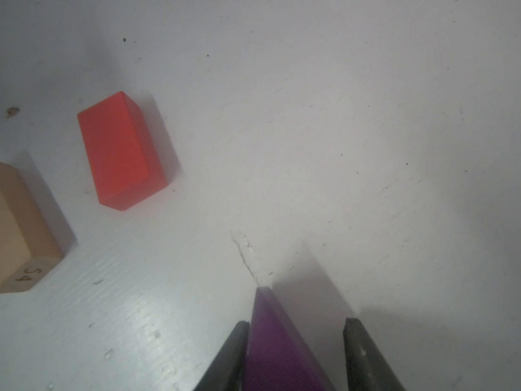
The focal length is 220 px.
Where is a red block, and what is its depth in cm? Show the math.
Location: (127, 171)
Endpoints: (100, 101), (137, 202)
Span in pixels = sqrt((137 - 100)^2 + (202 - 101)^2) = 108 px
Actual span: about 5.7 cm
Depth = focal length * actual span / span in pixels = 220 * 5.7 / 108 = 11.6 cm
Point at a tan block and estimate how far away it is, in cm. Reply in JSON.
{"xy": [14, 246], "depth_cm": 10.4}
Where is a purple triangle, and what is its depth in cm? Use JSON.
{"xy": [272, 354], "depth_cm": 7.5}
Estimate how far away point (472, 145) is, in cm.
11.8
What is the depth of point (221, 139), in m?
0.129
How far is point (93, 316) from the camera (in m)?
0.107
